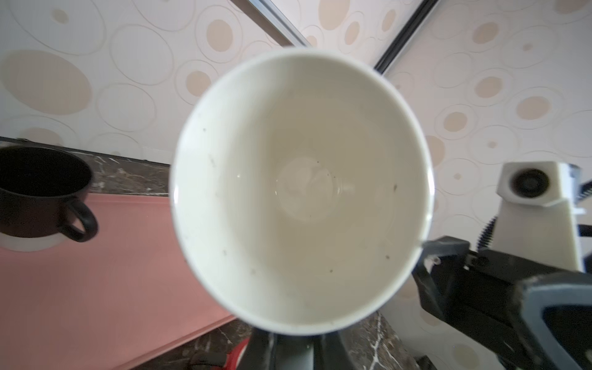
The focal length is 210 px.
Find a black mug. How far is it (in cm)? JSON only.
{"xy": [50, 207], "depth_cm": 23.4}
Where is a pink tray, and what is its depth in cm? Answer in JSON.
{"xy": [105, 301], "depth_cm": 27.4}
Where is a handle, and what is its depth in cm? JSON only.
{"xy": [75, 204], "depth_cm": 24.7}
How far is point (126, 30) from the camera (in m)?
0.372
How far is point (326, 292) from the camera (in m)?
0.073
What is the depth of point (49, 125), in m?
0.394
